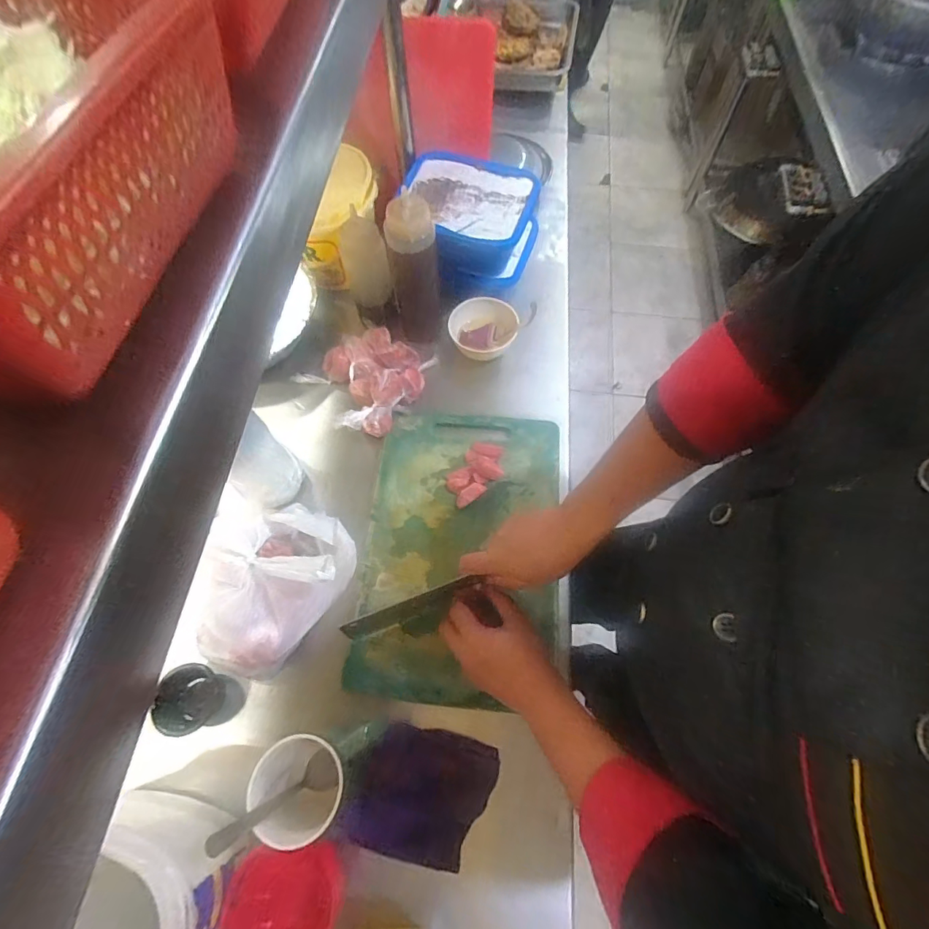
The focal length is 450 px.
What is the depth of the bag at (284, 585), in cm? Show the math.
Edge pixels: (297, 502), (239, 676)
True size ≈ 21.9 cm
Size in the image = sqrt((297 - 239)^2 + (676 - 502)^2) = 183 px
Distance = focal length * true size / size in the image = 450 * 21.9 / 183 = 53.9 cm
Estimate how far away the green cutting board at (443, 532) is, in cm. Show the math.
Edge pixels: (450, 414), (450, 707)
True size ≈ 39.3 cm
Size in the image = 707 - 414 = 293 px
Distance = focal length * true size / size in the image = 450 * 39.3 / 293 = 60.4 cm
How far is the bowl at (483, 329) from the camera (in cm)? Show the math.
Edge pixels: (447, 325), (520, 325)
True size ≈ 11.7 cm
Size in the image = 520 - 447 = 73 px
Distance = focal length * true size / size in the image = 450 * 11.7 / 73 = 72.1 cm
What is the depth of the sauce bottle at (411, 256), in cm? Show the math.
Edge pixels: (404, 189), (423, 343)
True size ≈ 22.7 cm
Size in the image = sqrt((423 - 404)^2 + (343 - 189)^2) = 155 px
Distance = focal length * true size / size in the image = 450 * 22.7 / 155 = 65.9 cm
